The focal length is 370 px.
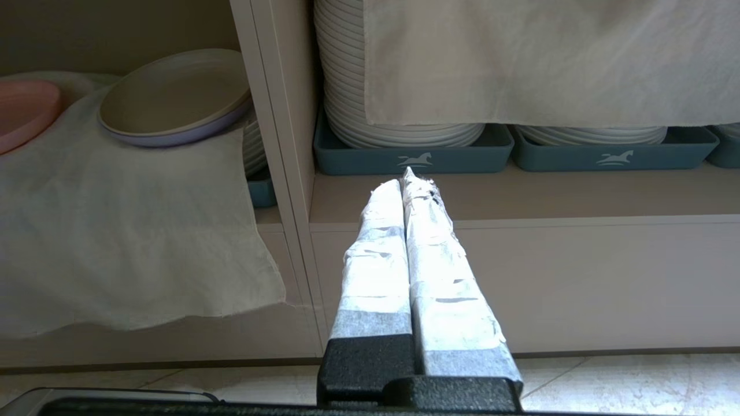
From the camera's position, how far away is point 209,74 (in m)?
0.515

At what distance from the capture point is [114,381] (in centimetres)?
70.3

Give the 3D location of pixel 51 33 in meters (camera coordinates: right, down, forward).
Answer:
(-0.530, -0.289, 0.608)

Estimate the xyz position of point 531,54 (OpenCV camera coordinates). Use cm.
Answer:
(16.0, -15.8, 37.6)

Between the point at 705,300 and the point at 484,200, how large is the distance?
1.404 ft

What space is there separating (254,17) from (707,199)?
55.1cm

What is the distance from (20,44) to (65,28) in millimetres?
94

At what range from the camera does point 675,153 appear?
1.572 ft

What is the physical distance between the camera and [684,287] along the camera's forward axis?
0.547 metres

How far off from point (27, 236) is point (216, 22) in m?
0.403

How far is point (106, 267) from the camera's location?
0.444m

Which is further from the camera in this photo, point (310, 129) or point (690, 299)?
point (690, 299)

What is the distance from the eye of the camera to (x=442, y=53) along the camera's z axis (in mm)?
384

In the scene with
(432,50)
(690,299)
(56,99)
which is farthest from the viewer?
(690,299)

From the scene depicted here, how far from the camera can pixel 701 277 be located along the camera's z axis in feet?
1.742

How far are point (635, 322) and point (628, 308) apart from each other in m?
0.061

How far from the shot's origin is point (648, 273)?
0.517m

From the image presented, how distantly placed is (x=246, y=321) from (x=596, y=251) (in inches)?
20.13

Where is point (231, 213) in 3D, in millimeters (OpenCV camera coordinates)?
(-163, 5, 428)

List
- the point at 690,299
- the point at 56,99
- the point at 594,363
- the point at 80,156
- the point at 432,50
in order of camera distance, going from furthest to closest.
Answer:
1. the point at 594,363
2. the point at 690,299
3. the point at 56,99
4. the point at 80,156
5. the point at 432,50

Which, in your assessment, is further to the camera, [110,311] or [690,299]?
[690,299]

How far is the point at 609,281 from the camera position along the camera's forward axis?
529mm

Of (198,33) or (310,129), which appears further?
(198,33)
